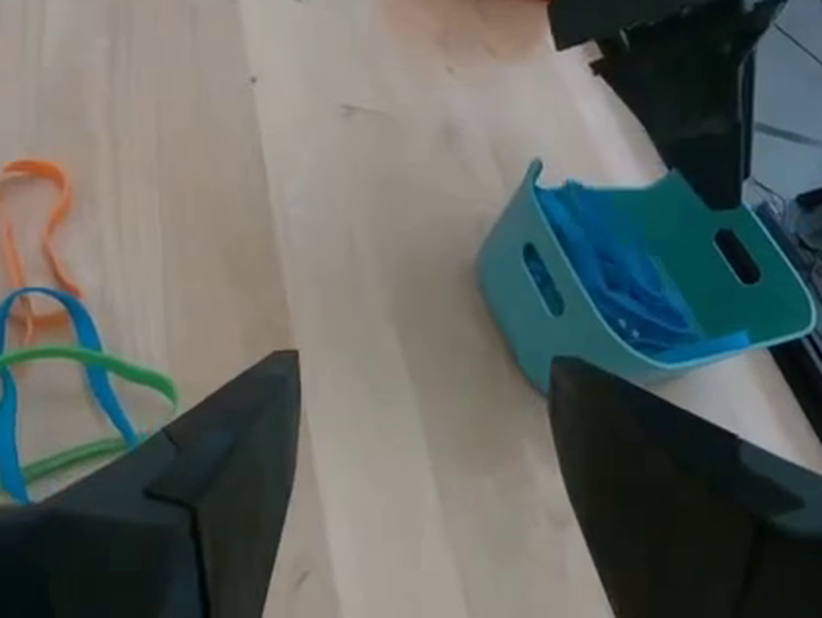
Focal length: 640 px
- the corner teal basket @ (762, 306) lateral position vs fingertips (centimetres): 19.0 right
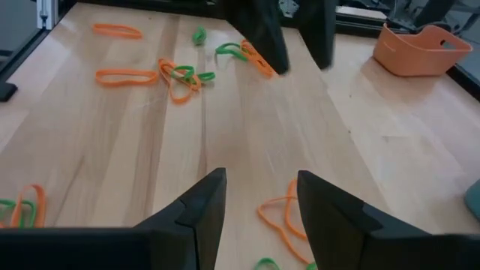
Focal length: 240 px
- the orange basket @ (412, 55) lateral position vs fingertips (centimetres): 28.2 right
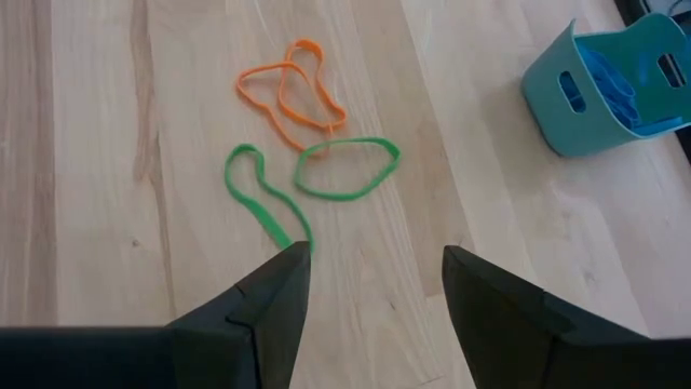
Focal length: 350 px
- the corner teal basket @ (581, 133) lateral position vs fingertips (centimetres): 16.6 right
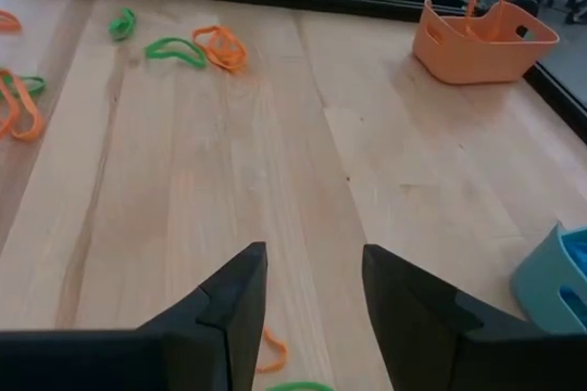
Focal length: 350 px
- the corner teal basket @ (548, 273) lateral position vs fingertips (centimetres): 15.4 right
